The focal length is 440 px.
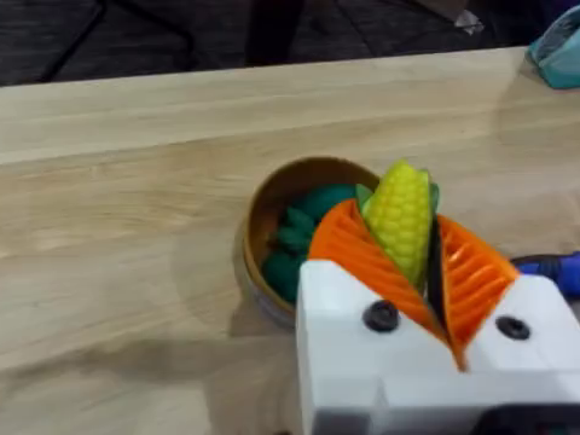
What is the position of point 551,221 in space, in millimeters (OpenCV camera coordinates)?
(321, 5, 540)

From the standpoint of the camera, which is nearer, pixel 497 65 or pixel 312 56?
pixel 497 65

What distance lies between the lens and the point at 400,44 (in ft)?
5.342

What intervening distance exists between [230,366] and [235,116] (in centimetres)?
27.9

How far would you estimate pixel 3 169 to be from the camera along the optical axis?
41.9 centimetres

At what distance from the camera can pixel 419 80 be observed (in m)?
0.605

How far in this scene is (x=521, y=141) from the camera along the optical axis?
0.597 m

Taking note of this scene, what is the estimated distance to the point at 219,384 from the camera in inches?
14.52

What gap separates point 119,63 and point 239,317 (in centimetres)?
113.9

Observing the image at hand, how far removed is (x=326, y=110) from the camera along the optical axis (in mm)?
544

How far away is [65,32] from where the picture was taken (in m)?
1.286

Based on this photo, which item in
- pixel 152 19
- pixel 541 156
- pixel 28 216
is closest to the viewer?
pixel 28 216

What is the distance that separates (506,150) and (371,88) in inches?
7.72

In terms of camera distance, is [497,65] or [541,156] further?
[497,65]

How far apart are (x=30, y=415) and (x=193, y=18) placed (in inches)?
54.29

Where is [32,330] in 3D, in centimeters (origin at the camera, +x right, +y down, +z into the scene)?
(-21.0, 9.2, 35.7)

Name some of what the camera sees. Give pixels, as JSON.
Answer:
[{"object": "bucket", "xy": [267, 236]}, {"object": "vegetable", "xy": [401, 220]}]

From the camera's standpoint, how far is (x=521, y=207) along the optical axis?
54.0cm
